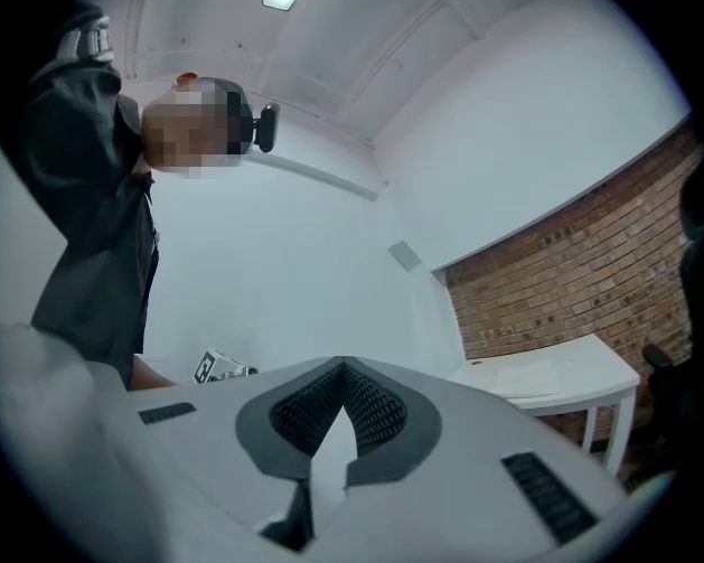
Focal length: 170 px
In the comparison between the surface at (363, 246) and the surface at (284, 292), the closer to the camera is the surface at (284, 292).
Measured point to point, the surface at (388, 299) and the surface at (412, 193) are eighty-eight centimetres apart.
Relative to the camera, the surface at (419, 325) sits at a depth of one hundred ten centimetres.
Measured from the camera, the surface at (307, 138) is one hundred nine centimetres away.
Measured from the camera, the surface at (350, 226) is one hundred eight centimetres away.
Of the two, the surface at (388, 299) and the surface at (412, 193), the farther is the surface at (412, 193).
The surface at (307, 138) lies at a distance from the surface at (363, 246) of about one hundred three centimetres.
